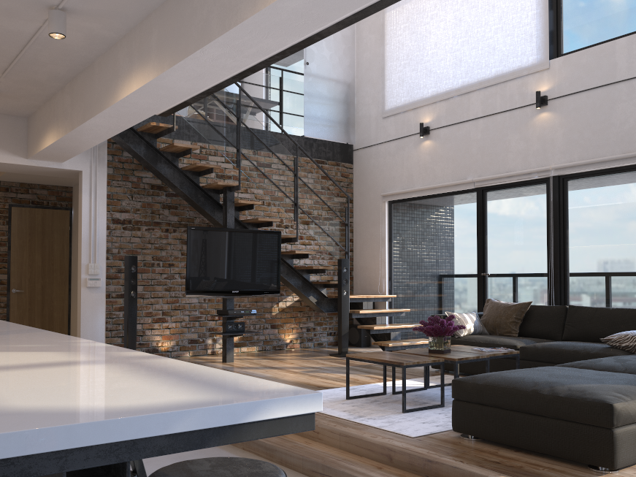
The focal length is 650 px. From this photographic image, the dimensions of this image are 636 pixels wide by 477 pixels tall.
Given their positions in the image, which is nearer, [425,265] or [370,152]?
[425,265]

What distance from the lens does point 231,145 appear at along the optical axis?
287 inches

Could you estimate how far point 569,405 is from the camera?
10.5ft

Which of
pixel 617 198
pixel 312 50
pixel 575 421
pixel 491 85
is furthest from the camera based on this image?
pixel 312 50

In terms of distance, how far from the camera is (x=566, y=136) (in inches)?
270

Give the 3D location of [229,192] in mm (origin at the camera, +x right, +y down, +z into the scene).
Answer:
(-1013, -526, 7429)

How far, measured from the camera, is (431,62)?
27.7 ft

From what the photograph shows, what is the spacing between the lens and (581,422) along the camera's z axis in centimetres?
315

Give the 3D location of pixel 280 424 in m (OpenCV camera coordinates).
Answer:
(-0.07, 0.33, 1.15)

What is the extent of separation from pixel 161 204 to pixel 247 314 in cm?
177

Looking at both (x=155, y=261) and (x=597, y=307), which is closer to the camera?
(x=597, y=307)

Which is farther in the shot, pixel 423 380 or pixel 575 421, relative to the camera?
pixel 423 380

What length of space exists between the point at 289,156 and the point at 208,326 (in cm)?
233

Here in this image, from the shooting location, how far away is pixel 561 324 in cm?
625

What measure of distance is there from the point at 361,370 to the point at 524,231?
2.46 metres

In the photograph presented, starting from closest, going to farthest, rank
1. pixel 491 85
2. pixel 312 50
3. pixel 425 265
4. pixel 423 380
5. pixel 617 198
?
pixel 423 380 → pixel 617 198 → pixel 491 85 → pixel 425 265 → pixel 312 50

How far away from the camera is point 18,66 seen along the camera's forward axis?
5282mm

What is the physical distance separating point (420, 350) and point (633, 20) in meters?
3.94

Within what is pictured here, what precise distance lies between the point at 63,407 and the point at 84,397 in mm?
94

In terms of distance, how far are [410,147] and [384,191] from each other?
0.74 m

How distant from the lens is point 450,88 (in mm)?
8165

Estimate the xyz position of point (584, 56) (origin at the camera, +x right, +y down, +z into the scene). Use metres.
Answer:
(2.73, -1.86, 6.75)

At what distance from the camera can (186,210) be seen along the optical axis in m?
7.97
